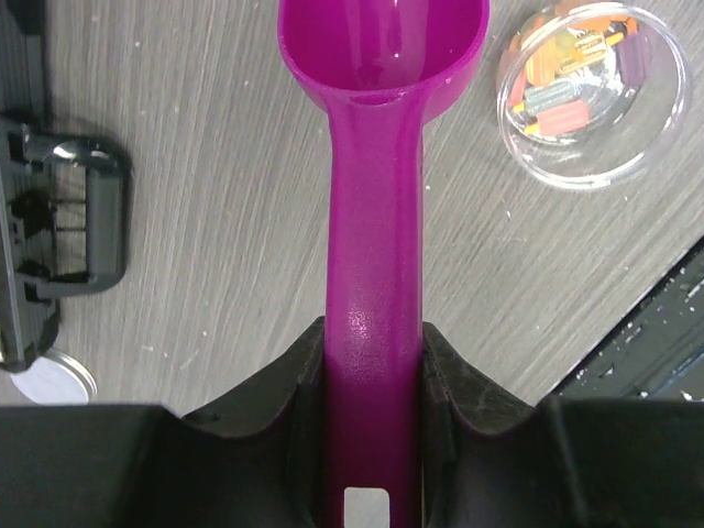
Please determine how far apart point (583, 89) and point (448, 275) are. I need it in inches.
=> About 5.9in apart.
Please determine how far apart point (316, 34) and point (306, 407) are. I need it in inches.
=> About 4.2in apart.
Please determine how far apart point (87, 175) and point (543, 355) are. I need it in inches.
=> About 14.1in apart.
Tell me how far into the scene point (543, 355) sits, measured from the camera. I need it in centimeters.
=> 36.9cm.
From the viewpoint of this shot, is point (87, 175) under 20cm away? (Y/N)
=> N.
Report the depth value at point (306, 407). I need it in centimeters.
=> Somewhere near 8.2cm.
